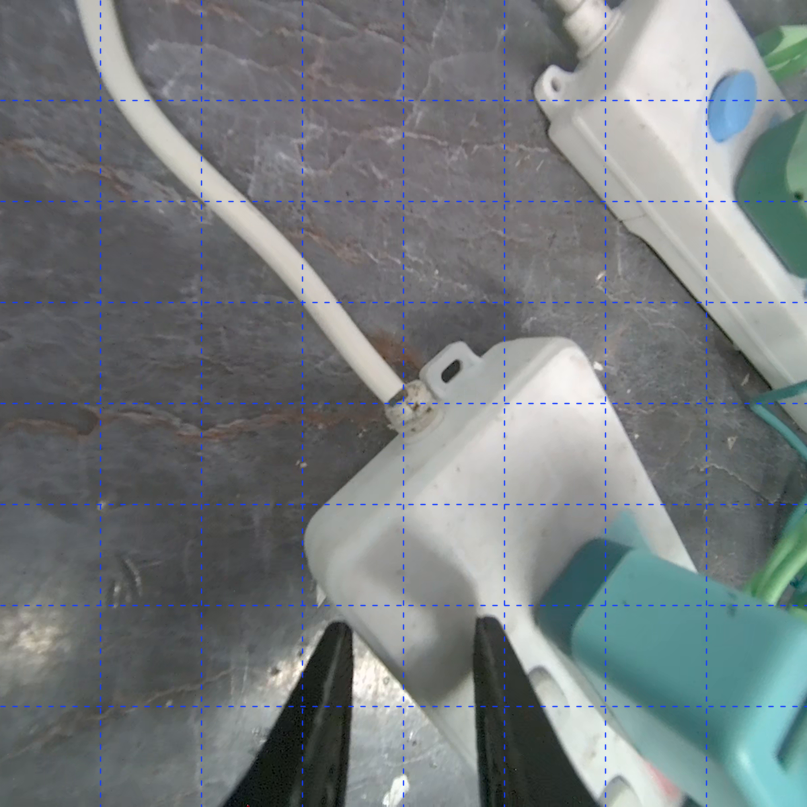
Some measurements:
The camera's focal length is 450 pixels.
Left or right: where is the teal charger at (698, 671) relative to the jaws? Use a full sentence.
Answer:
With the gripper as reference, the teal charger at (698, 671) sits to the right.
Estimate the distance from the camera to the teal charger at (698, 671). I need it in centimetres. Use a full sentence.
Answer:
Along the camera's viewing axis, the teal charger at (698, 671) is 7.2 centimeters out.
